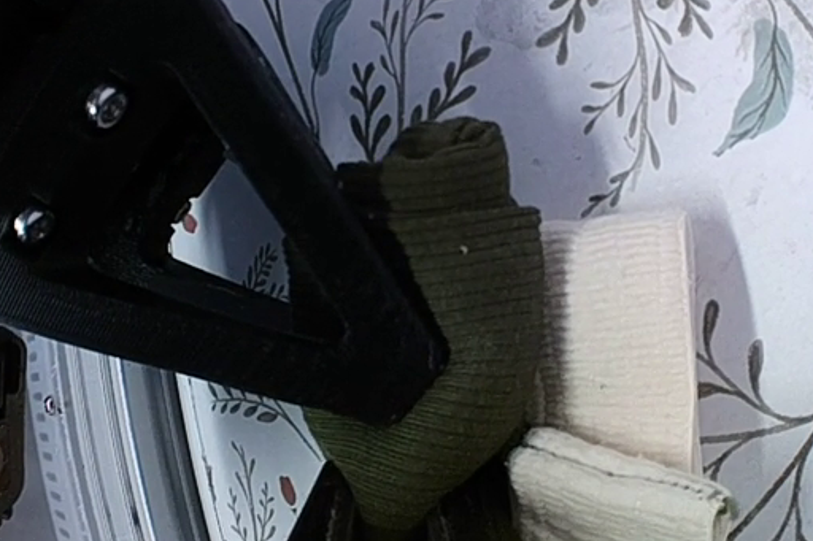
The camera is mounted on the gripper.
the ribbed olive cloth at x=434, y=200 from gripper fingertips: 5 centimetres
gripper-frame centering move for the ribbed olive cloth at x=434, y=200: right 1 centimetre / up 5 centimetres
